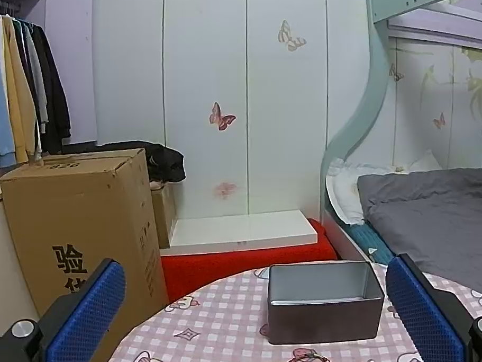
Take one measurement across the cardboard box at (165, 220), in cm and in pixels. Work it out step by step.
Real size ≈ 24.8 cm
Edges: (161, 186), (169, 246)
Size in the image = √((169 - 161)² + (246 - 186)²) = 61 px
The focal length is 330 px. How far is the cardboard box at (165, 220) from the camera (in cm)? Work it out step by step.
Distance = focal length × real size / size in the image = 330 × 24.8 / 61 = 134.2 cm
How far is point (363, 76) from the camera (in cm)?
154.4
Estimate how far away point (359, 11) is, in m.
1.47
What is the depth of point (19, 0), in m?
1.12
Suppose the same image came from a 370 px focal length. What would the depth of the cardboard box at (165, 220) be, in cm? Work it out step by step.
Distance = focal length × real size / size in the image = 370 × 24.8 / 61 = 150.4 cm
